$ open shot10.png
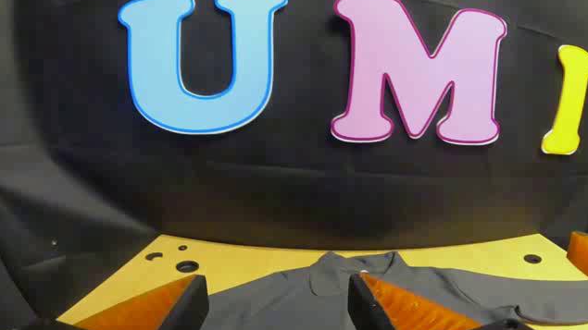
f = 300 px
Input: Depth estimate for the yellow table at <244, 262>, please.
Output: 61.2 cm
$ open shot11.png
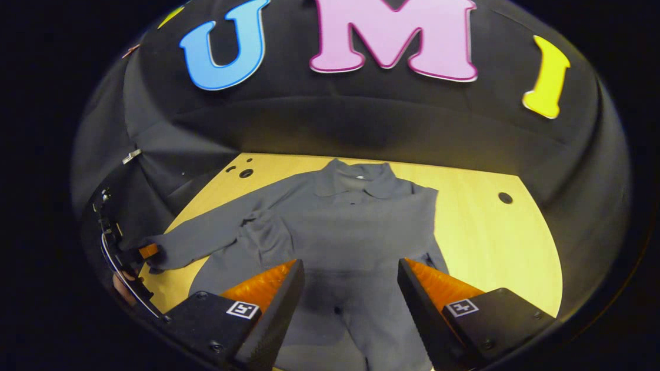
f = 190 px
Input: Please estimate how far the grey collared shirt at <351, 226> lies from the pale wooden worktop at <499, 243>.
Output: 35.7 cm
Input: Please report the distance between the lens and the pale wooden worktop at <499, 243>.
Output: 27.9 cm
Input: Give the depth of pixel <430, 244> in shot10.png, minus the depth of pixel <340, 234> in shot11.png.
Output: 29.0 cm
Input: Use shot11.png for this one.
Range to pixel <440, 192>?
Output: 44.5 cm
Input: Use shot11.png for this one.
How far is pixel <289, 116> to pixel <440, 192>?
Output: 48.3 cm
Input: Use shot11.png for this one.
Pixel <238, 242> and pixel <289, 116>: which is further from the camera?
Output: pixel <289, 116>
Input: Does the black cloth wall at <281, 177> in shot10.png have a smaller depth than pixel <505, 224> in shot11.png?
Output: no
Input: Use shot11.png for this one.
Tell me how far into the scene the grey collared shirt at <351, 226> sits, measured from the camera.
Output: 39.2 cm
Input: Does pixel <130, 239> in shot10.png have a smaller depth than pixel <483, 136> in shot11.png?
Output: no
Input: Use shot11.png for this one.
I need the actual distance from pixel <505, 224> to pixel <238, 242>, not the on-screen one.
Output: 65.4 cm
